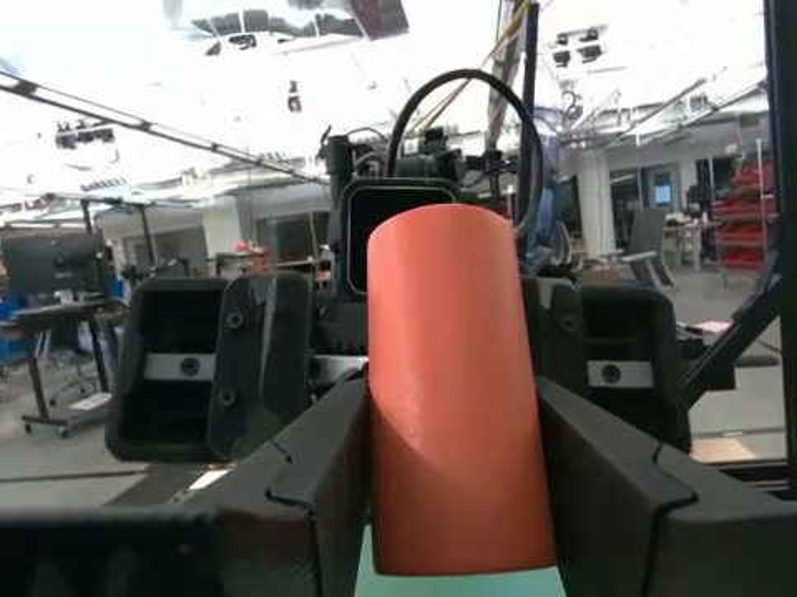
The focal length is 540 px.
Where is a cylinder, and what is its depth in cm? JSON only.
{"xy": [460, 521], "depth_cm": 8.2}
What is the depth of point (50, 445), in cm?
367.6
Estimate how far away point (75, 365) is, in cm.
482.0
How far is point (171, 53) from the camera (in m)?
4.206
